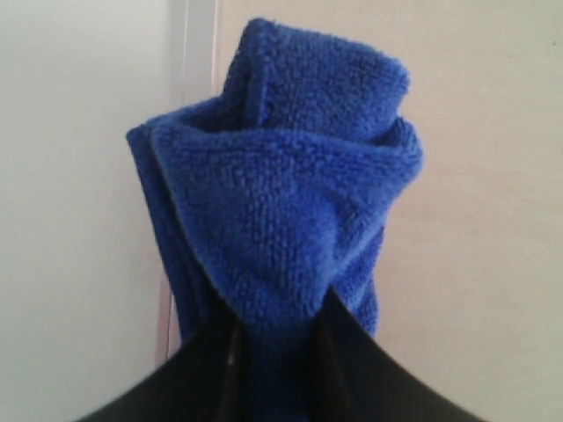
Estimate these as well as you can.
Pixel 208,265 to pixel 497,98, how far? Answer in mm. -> Roughly 125 mm.
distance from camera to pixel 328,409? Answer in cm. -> I'd estimate 7.2 cm.
